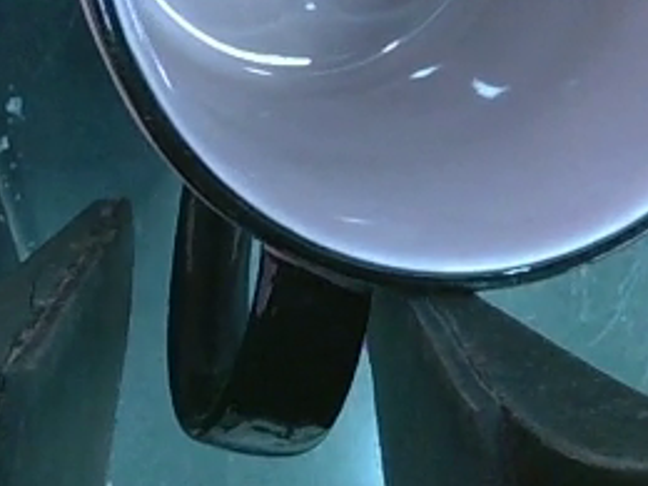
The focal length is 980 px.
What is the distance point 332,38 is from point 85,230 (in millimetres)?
47

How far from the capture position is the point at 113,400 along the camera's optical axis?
5.06 inches

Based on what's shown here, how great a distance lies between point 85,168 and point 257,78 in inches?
2.09

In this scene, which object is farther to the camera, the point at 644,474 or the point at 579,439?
the point at 579,439

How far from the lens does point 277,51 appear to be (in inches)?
5.75

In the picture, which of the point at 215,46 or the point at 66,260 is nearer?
the point at 66,260

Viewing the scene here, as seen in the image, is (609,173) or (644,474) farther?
(609,173)

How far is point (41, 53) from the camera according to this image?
0.170 meters

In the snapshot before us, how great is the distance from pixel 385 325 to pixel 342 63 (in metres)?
0.046

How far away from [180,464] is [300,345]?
0.285 ft

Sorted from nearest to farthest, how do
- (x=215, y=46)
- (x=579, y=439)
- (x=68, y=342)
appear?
(x=579, y=439), (x=68, y=342), (x=215, y=46)

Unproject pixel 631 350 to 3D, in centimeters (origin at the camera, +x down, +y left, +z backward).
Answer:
(2.4, -7.0, -23.5)

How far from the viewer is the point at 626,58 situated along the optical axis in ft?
0.413

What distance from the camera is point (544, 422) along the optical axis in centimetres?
7.7

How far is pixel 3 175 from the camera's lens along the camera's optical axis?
176mm

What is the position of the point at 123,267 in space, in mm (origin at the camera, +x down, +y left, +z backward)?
(3, 27, -132)

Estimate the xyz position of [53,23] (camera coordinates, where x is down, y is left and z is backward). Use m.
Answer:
(-0.039, 0.049, -0.169)

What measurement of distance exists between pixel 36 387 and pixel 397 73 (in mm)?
79

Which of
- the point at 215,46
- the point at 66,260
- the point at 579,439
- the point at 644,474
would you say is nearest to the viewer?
the point at 644,474

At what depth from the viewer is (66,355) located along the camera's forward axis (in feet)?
0.312

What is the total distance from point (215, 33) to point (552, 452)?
0.314ft

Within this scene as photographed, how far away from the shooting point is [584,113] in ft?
0.412

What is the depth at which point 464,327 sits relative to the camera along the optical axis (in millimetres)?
101
